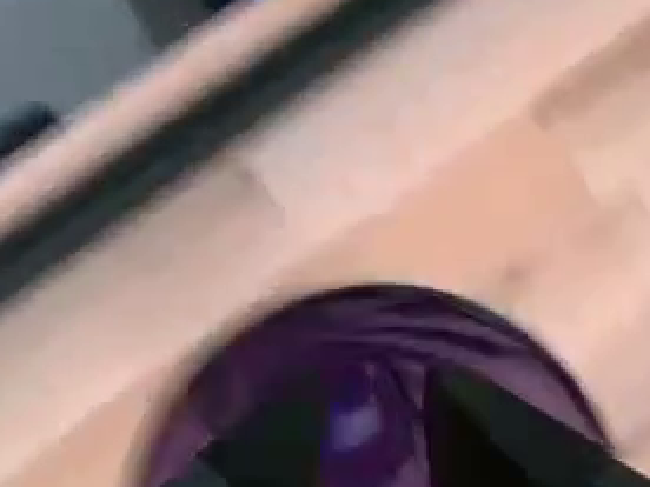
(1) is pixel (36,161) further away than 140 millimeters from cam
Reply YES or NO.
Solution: YES
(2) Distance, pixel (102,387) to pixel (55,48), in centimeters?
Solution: Approximately 91.0 centimeters.
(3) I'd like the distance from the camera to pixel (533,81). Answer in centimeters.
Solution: 30.3 centimeters, roughly.
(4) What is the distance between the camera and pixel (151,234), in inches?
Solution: That's 11.4 inches.
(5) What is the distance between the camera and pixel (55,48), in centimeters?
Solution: Maybe 107.8 centimeters.
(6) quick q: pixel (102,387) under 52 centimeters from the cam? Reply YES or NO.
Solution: YES
